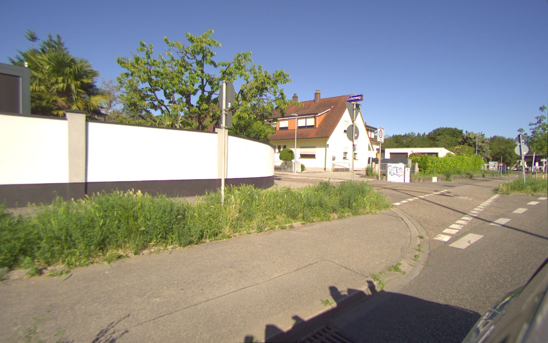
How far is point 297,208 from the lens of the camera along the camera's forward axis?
6.29 metres

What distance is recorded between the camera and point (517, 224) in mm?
7079

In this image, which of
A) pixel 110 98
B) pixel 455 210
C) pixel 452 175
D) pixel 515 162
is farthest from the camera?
pixel 515 162

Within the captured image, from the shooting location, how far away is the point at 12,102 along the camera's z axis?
276 inches

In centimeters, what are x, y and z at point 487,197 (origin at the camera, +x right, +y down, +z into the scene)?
(930, 121, 1216)

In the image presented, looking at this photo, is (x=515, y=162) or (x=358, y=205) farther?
(x=515, y=162)

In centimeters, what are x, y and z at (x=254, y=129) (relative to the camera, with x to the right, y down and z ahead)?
(-59, -138, 1066)

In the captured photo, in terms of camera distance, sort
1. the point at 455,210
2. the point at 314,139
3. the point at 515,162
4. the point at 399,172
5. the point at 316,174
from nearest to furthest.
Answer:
the point at 455,210 → the point at 399,172 → the point at 316,174 → the point at 314,139 → the point at 515,162

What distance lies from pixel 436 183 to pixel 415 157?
482cm

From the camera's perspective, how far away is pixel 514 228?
6592mm

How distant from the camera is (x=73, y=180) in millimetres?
6724

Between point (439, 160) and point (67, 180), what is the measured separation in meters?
25.5

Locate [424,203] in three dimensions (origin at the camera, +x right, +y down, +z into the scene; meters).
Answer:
(5.31, 1.17, 9.76)

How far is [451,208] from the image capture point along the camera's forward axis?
8992 millimetres

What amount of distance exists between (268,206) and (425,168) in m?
19.1

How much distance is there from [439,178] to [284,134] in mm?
14493

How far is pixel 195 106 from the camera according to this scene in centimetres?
1060

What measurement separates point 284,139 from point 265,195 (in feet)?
78.9

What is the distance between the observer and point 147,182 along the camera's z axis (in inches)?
310

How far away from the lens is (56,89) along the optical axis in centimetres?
962

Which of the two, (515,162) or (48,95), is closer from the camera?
(48,95)

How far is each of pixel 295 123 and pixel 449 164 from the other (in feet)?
49.3

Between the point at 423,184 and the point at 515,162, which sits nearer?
the point at 423,184
